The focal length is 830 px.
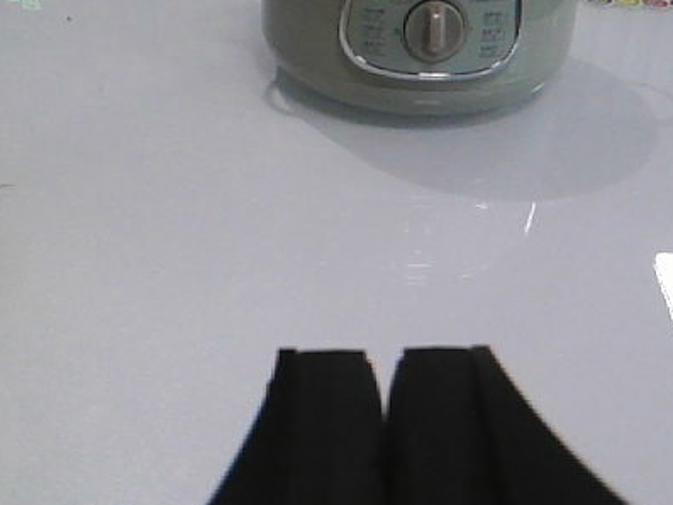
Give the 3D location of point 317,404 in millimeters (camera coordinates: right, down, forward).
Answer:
(-2, 19, 105)

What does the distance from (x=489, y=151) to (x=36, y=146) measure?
1.012 feet

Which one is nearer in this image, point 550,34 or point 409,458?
point 409,458

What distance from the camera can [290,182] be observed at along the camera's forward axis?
0.542m

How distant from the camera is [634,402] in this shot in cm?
39.8

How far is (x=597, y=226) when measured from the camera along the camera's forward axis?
509 millimetres

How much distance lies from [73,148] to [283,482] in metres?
0.519

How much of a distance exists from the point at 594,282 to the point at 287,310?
0.172m

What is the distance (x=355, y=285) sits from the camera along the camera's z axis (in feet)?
1.513

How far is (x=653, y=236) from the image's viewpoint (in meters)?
0.503

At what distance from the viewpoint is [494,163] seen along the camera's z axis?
1.858 feet

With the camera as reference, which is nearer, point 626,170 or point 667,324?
point 667,324

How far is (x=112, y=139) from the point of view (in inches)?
22.84

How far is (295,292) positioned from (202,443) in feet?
0.343

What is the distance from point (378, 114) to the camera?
0.617 metres

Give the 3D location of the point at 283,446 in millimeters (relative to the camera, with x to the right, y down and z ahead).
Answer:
(-6, 22, 97)

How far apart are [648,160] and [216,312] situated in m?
0.324

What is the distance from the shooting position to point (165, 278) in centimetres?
46.6

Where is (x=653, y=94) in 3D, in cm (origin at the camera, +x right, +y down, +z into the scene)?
(25.4, -12.7, 65.4)

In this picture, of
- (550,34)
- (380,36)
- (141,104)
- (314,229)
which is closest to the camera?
(314,229)

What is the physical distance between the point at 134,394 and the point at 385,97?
0.275 m

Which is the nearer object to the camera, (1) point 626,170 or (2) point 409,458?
(2) point 409,458

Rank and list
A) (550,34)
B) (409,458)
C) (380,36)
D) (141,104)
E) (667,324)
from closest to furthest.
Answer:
(409,458)
(667,324)
(380,36)
(550,34)
(141,104)
